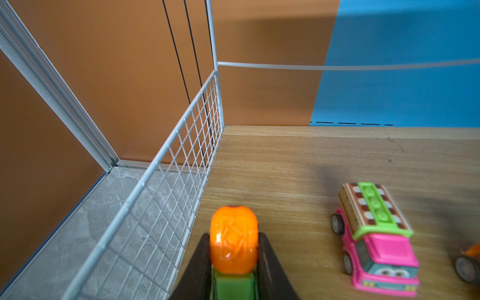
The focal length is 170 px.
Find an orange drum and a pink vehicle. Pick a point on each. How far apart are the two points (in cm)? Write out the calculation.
Orange drum: at (234, 227), depth ≈ 8.1 cm
Pink vehicle: at (380, 261), depth ≈ 8.3 cm
Gap in the image plane ≈ 7.4 cm
Depth gap = 8.3 - 8.1 = 0.2 cm
Total distance = √(gap in the image plane² + depth gap²) = √(7.4² + 0.2²) = 7.4 cm
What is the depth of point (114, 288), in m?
0.32
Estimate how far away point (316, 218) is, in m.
0.13
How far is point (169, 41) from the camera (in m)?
0.32
